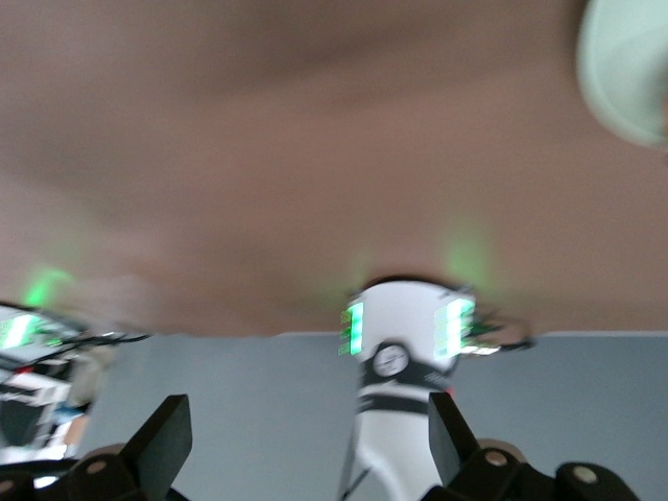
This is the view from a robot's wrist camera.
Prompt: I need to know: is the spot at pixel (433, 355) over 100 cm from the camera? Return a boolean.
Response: False

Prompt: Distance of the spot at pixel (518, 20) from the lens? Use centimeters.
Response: 24

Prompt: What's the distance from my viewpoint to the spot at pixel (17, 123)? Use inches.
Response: 16

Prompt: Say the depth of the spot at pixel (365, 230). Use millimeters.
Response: 477

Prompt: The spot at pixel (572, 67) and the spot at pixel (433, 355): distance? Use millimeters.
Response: 377

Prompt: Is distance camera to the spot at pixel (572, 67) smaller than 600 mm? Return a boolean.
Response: True

